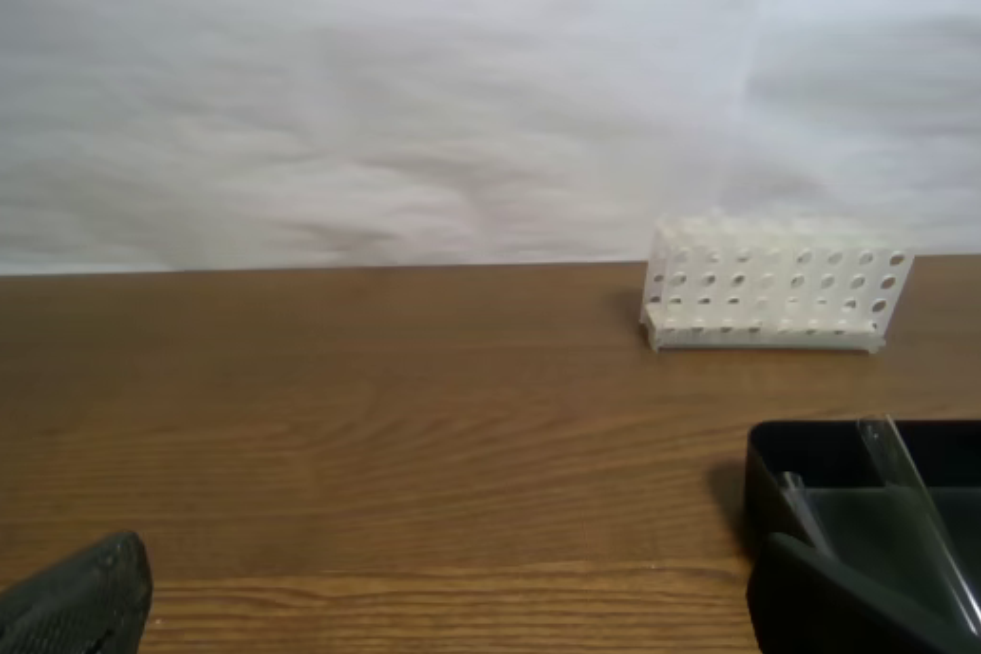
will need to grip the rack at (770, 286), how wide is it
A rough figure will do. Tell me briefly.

About 10cm, judging by the image.

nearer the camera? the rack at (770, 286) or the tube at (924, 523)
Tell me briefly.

The tube sits closer.

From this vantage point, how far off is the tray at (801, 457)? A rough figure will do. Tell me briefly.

The tray at (801, 457) sits about 34cm away.

